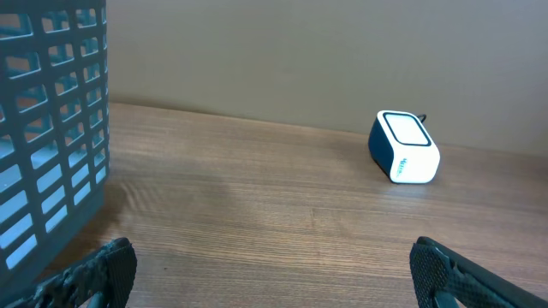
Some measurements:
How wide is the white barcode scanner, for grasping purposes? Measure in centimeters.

Approximately 11.7 cm.

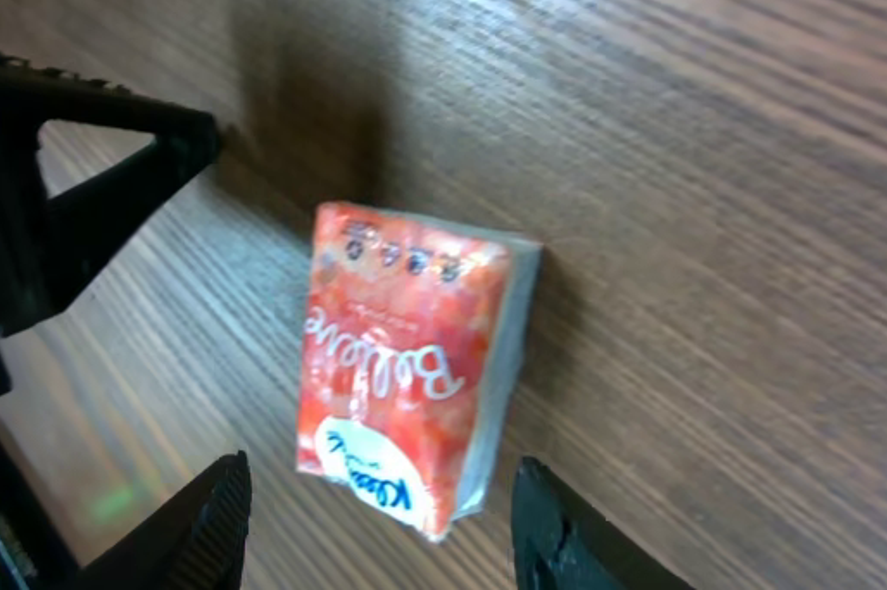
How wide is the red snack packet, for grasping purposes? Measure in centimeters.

Approximately 5.2 cm.

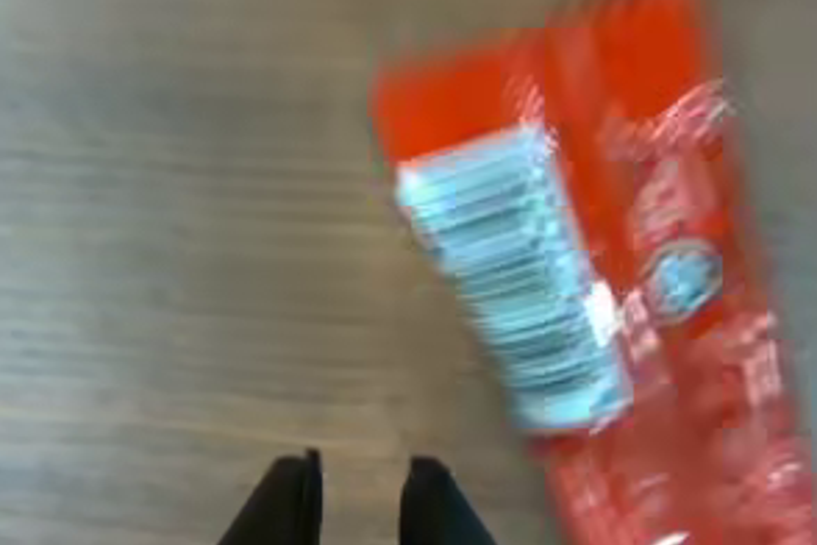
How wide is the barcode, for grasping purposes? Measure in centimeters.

Approximately 1.4 cm.

